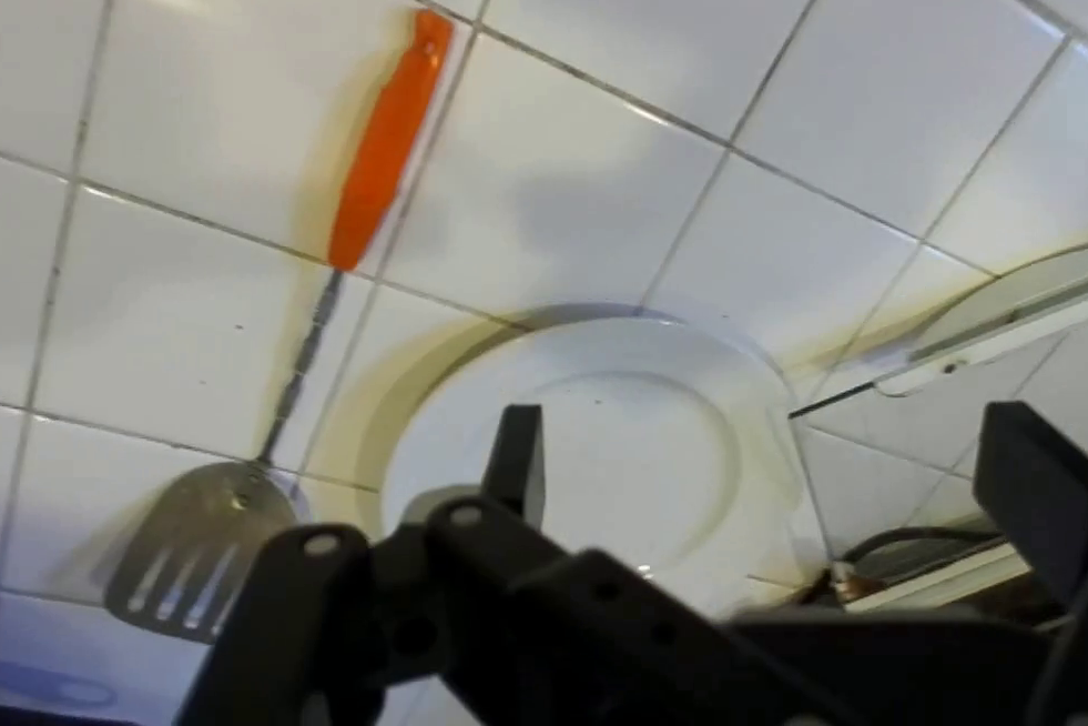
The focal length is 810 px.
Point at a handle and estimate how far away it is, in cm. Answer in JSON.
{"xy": [396, 119], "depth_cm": 29.7}
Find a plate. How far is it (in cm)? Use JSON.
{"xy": [672, 452], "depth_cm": 40.7}
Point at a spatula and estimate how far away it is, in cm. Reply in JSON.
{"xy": [223, 507], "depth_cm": 38.4}
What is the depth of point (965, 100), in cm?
34.7
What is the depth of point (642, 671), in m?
0.08
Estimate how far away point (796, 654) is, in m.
0.09
